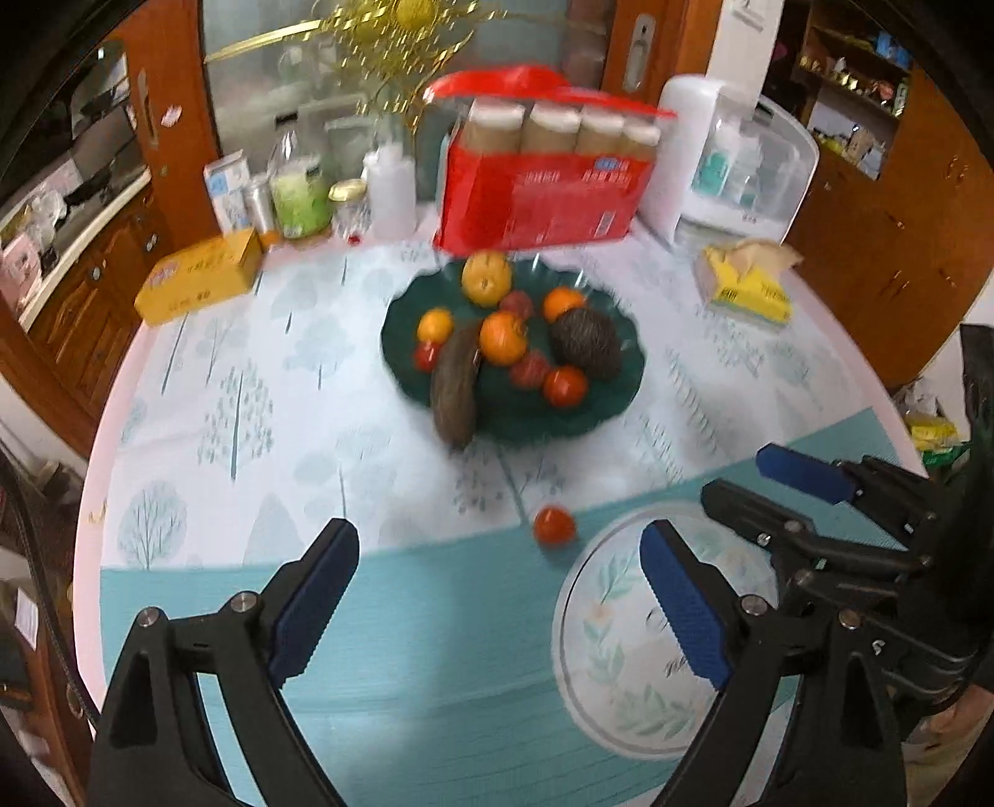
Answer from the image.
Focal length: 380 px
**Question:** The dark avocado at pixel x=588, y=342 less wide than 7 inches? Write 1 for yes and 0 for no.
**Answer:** 1

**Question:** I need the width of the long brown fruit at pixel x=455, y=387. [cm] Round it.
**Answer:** 3 centimeters

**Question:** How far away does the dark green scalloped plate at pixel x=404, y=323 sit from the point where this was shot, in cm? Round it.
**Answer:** 34 centimeters

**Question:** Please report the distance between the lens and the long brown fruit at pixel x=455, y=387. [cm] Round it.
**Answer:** 26 centimeters

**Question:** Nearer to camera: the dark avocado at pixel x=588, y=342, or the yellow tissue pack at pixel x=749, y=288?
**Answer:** The dark avocado

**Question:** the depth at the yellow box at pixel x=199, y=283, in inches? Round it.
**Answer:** 13 inches

